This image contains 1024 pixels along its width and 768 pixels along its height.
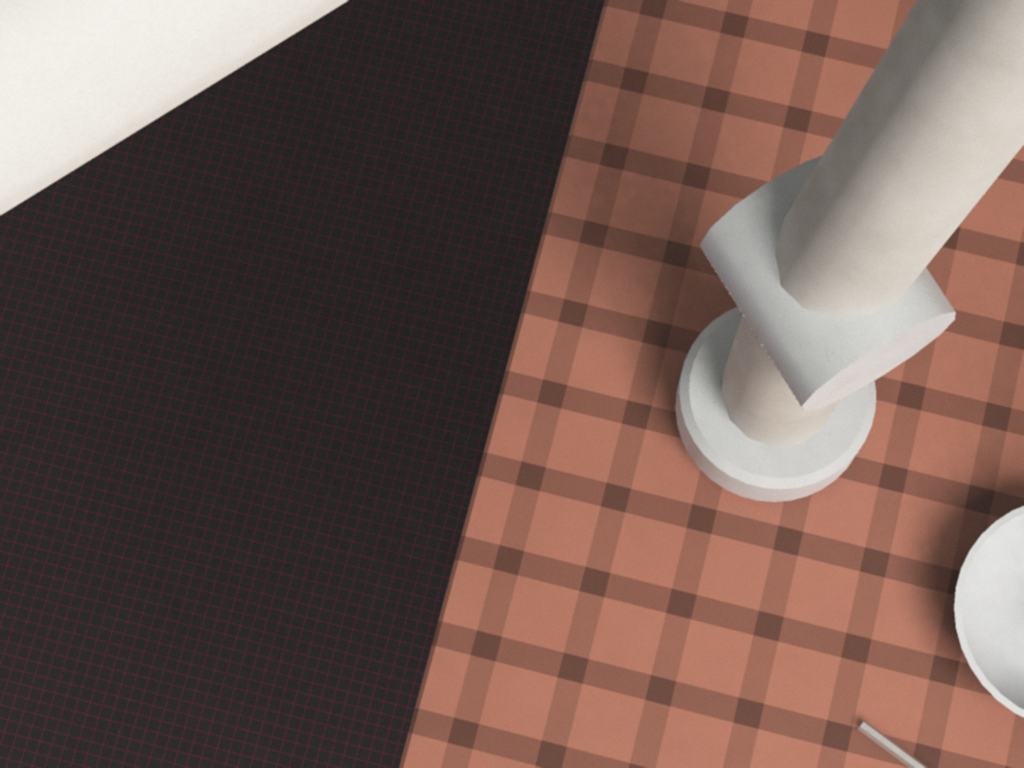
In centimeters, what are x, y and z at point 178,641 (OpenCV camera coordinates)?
(-28.8, 22.3, 186.7)

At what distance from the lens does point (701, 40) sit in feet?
3.402

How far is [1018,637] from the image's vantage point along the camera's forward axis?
957 mm

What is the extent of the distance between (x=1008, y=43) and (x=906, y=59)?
51 mm

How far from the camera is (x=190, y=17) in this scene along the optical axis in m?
0.298

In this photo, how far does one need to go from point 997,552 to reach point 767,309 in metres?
0.236

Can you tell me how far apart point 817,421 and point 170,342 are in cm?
110.8

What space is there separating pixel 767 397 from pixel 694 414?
0.076 m

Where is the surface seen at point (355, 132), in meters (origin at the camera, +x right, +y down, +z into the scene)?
(-0.144, -0.232, 1.988)

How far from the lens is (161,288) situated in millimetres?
1950

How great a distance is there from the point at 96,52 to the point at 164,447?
163.8 cm

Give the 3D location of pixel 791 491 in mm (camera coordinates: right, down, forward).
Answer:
(124, 48, 955)

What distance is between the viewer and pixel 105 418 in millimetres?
1919

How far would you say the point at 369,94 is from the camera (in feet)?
6.552

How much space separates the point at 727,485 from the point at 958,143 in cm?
35.4

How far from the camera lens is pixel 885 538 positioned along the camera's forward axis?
38.33 inches

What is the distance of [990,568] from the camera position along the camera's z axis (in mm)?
957

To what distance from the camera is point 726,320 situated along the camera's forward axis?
96.4cm

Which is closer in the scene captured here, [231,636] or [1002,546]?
[1002,546]

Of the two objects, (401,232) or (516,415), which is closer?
(516,415)

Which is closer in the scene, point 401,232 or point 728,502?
point 728,502
